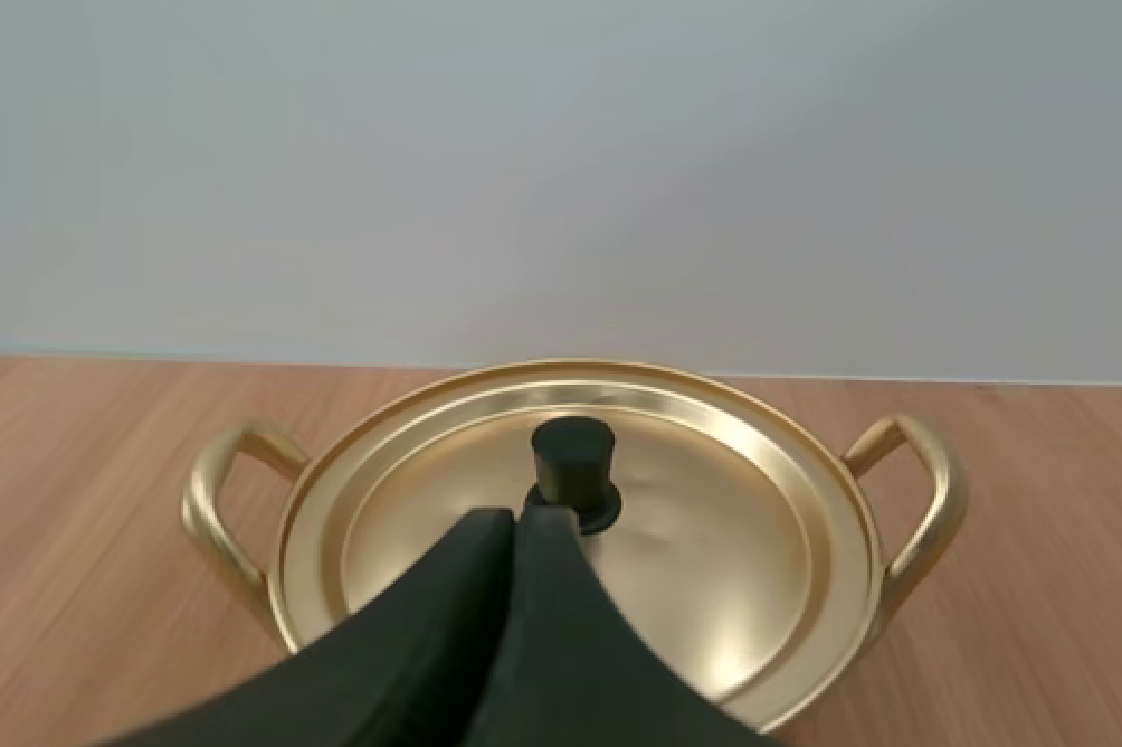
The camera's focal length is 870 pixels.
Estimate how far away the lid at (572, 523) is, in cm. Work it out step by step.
Actual size ≈ 16.7 cm
Endpoints: (301, 477), (879, 576)
Apparent size = √((879 - 301)² + (576 - 477)²) = 586 px
Distance = focal length × actual size / apparent size = 870 × 16.7 / 586 = 24.8 cm
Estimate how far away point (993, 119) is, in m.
0.386
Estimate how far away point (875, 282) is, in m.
0.424
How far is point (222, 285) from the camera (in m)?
0.423
